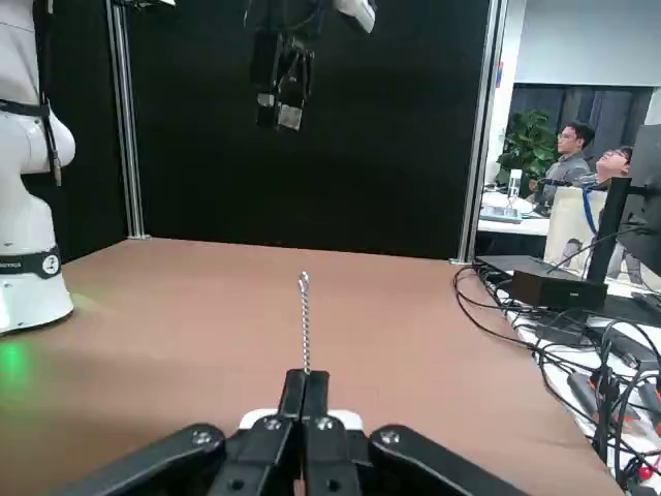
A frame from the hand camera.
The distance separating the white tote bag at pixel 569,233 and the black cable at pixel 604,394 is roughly 37.5 inches.
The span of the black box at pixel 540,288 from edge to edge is 2.9 inches.
